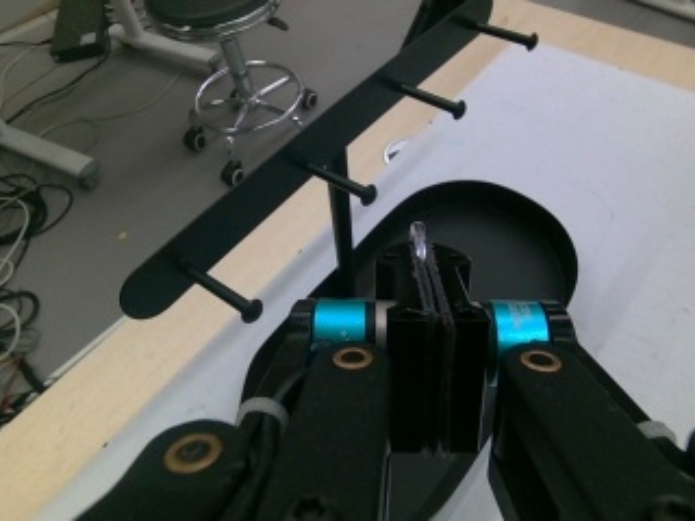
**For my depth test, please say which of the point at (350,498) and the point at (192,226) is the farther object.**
the point at (192,226)

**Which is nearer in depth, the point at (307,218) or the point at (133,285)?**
the point at (133,285)

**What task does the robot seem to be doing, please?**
The gripper seems to be handling a small, shiny item near a black rack, perhaps to hang it up.

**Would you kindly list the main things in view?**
Robot gripper, black rack with a tray base, table, wheeled stool, cables

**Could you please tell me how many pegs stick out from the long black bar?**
Four pegs

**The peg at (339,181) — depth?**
19.3 cm

